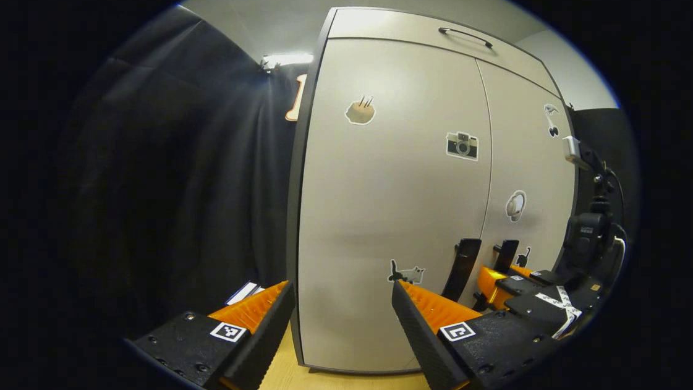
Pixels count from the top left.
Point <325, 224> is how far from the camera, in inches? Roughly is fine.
10 inches
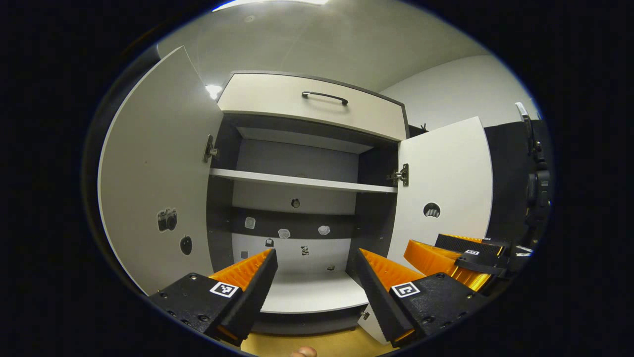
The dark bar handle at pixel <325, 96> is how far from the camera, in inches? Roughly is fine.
8 inches
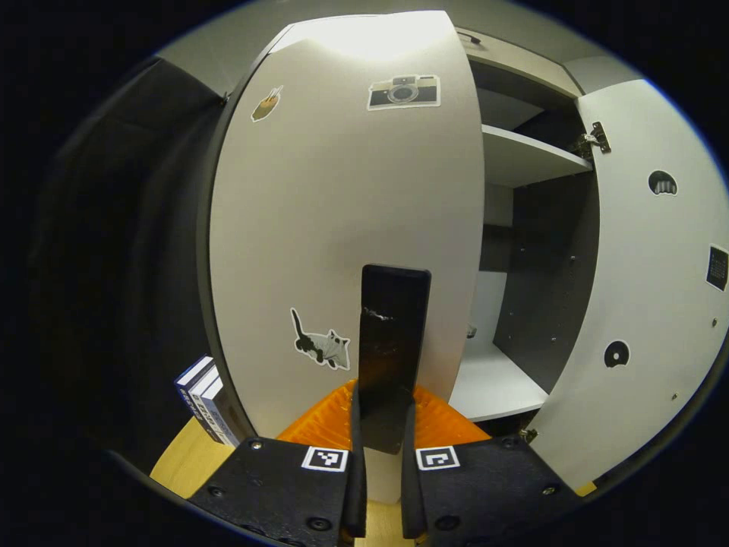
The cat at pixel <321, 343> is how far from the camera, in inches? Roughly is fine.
6 inches
